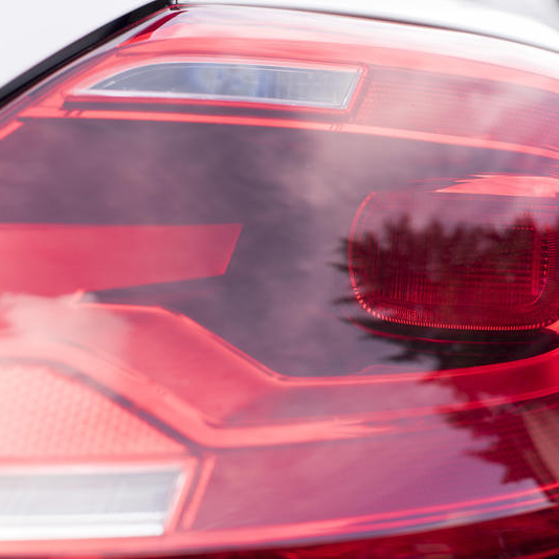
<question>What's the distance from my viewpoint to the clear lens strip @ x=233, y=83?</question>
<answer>34.6cm.</answer>
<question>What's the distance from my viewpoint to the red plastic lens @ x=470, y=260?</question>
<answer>34.8cm.</answer>
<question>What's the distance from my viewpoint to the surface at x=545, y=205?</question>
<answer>35.2cm.</answer>
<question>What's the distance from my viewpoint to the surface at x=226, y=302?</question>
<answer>34.4cm.</answer>
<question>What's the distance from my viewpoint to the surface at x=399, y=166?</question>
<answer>34.4cm.</answer>
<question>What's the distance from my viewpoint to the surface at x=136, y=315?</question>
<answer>34.3cm.</answer>
